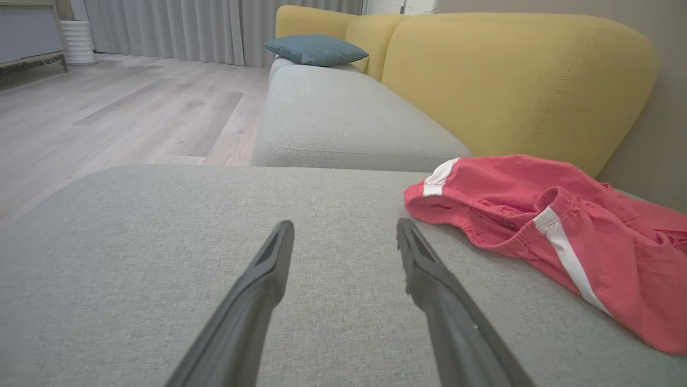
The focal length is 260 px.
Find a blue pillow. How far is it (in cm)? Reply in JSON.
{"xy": [315, 50], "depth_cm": 147.0}
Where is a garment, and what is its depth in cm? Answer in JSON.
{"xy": [535, 213], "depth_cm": 25.4}
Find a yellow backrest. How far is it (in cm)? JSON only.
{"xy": [530, 81], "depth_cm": 57.2}
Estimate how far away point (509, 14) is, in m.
0.710
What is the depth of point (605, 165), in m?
0.675
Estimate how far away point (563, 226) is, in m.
0.238
